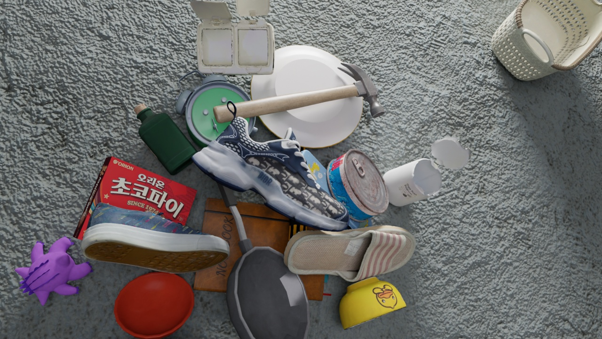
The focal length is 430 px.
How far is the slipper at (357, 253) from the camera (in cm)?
76.1
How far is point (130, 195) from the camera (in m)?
0.692
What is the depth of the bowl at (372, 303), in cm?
76.9
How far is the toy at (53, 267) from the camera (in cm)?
68.2
